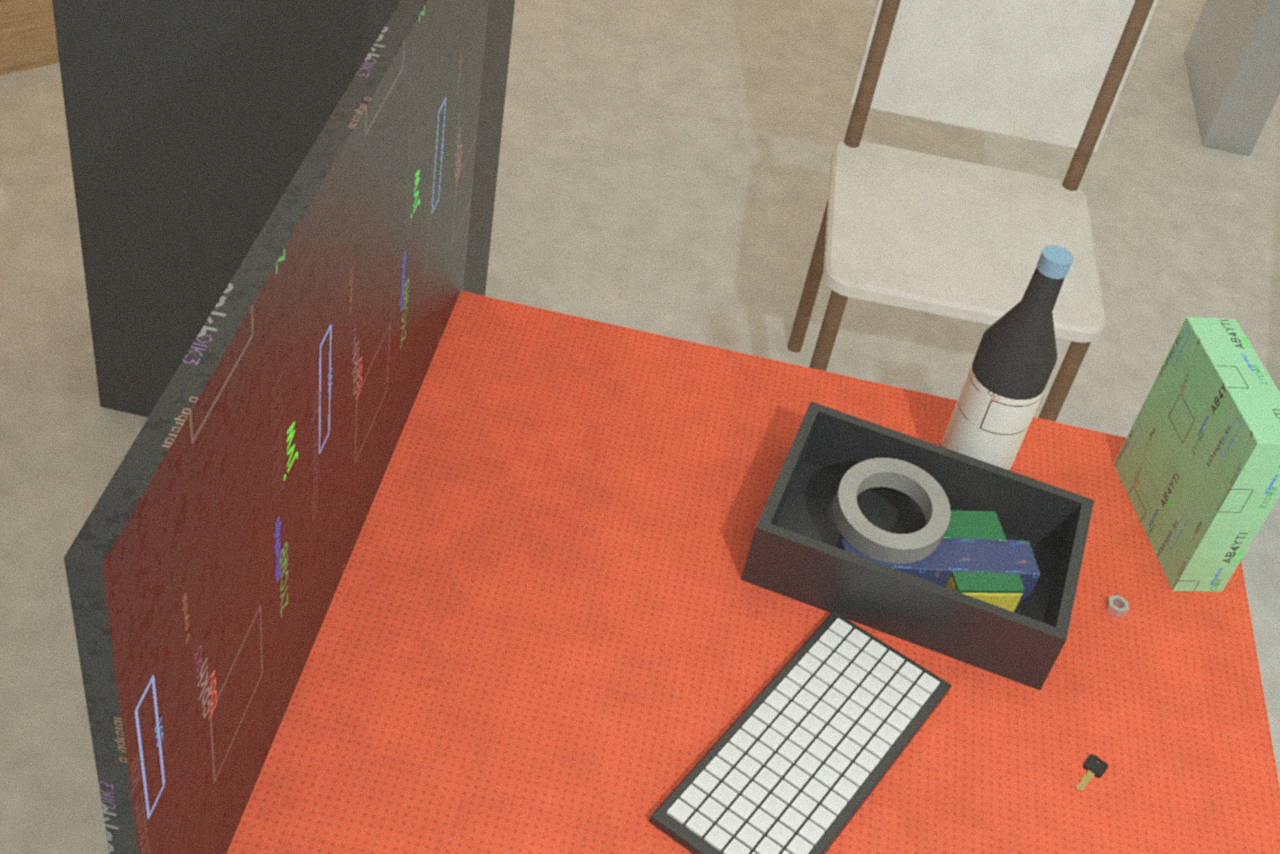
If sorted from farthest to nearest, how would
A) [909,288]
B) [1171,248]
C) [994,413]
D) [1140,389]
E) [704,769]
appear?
1. [1171,248]
2. [1140,389]
3. [909,288]
4. [994,413]
5. [704,769]

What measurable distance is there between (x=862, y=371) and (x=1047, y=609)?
1449mm

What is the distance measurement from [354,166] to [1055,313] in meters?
1.506

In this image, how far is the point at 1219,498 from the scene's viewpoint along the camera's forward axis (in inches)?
59.54

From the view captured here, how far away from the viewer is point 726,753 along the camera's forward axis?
134.5cm

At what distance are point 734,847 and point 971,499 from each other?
1.633 feet

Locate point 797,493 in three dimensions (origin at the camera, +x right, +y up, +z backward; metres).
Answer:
(0.163, -0.069, -1.613)

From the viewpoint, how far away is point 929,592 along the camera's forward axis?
4.732 feet

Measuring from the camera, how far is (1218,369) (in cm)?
152.4

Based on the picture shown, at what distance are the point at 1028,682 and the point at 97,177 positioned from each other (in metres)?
1.529

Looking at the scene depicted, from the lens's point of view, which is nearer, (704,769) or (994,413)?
(704,769)

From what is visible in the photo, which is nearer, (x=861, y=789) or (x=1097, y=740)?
(x=861, y=789)

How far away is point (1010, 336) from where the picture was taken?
1514mm

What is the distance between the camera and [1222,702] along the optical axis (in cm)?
149.4

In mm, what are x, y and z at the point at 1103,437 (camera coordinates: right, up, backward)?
(521, -12, -1756)

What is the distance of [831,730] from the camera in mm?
1380

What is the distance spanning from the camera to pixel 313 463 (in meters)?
1.227
